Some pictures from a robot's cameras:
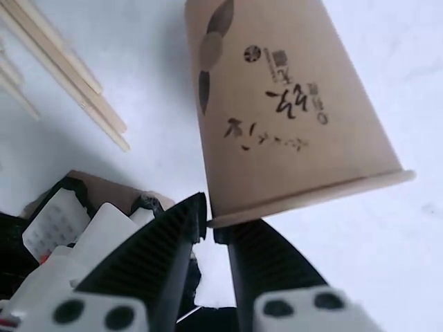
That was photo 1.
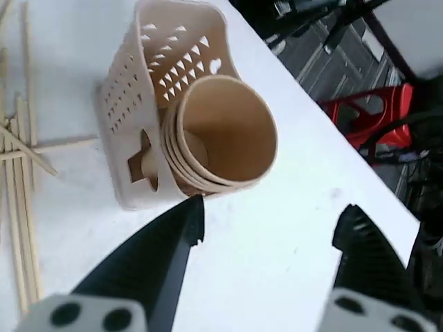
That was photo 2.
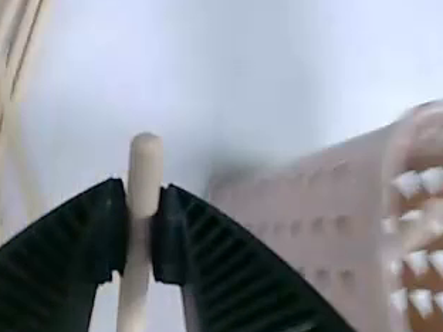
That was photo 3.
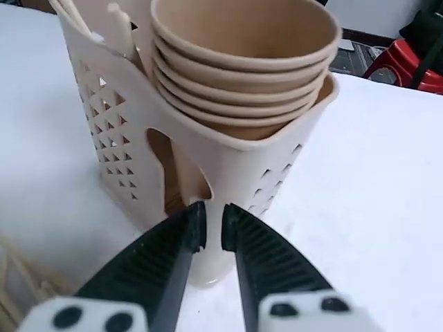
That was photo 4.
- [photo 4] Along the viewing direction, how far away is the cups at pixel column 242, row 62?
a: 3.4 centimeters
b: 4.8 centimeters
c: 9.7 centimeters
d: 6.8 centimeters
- c
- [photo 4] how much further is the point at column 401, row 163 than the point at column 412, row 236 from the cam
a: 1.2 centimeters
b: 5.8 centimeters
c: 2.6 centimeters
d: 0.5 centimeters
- b
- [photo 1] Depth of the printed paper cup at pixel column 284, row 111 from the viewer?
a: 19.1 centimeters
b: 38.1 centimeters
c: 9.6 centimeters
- c
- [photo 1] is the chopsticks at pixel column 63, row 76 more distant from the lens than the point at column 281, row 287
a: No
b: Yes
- b
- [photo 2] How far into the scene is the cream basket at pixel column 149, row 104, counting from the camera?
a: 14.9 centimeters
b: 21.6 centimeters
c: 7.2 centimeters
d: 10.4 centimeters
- b
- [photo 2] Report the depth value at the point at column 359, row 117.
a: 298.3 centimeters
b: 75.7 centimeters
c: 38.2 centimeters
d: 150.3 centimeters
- d
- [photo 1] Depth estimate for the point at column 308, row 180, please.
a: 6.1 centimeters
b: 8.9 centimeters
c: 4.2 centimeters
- b
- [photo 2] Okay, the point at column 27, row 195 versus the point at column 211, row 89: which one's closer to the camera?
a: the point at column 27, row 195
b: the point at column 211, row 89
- b
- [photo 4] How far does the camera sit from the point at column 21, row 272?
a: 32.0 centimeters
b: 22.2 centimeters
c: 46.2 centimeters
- b
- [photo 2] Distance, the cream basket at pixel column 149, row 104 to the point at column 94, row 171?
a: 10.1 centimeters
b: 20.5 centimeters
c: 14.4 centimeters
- c
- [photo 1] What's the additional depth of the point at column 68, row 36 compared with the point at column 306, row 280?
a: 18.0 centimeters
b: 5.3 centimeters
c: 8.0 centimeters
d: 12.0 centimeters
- c
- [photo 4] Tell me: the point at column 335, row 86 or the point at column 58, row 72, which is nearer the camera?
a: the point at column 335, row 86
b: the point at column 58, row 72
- a
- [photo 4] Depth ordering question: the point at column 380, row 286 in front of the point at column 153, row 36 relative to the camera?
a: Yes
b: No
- b
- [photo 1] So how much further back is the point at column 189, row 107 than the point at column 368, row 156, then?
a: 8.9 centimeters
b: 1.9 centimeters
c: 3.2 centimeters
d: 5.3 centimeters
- a
